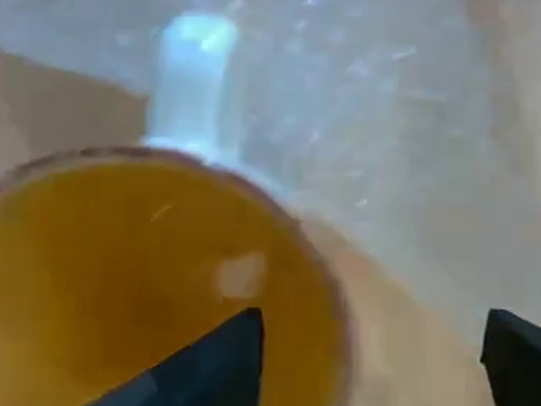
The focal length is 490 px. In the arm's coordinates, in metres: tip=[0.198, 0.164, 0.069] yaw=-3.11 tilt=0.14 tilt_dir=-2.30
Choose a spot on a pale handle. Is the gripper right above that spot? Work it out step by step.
Pale handle: at (194, 79)
Going straight down, the gripper lands at: (347, 245)
Offset right in the picture: about -0.054 m
Offset up in the picture: about 0.062 m
Picture right, in the arm's axes = (cos(yaw), sin(yaw)) = (cos(-3.11), sin(-3.11)) = (-1.000, -0.032)
Picture up, in the arm's axes = (-sin(yaw), cos(yaw)) = (0.032, -1.000)
Move = offset right * picture right + offset up * picture up = -0.054 * (-1.000, -0.032) + 0.062 * (0.032, -1.000) = (0.056, -0.060) m
New position = tip + move = (0.198, 0.164) + (0.056, -0.060) = (0.254, 0.104) m
Length of the move = sqrt(0.056^2 + (-0.060)^2) = 0.082 m
Lined up (within 0.02 m)? 0.082 >= 0.02, so no
